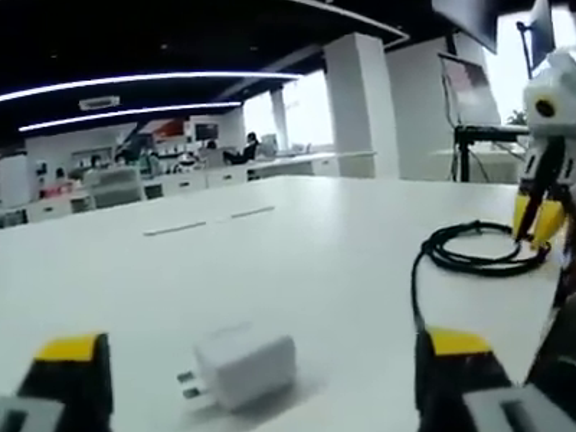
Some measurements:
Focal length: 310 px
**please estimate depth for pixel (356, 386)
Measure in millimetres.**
The range from the camera to pixel (356, 386) is 152 millimeters.

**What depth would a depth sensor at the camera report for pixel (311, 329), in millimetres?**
From the viewpoint of this photo, pixel (311, 329) is 220 millimeters away.

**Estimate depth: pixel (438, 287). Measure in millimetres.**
In this image, the depth of pixel (438, 287) is roughly 249 millimeters.

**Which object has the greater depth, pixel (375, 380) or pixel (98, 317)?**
Of the pair pixel (375, 380) and pixel (98, 317), the one farther out is pixel (98, 317).

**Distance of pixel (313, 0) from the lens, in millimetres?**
The distance between the lens and pixel (313, 0) is 3098 millimeters.

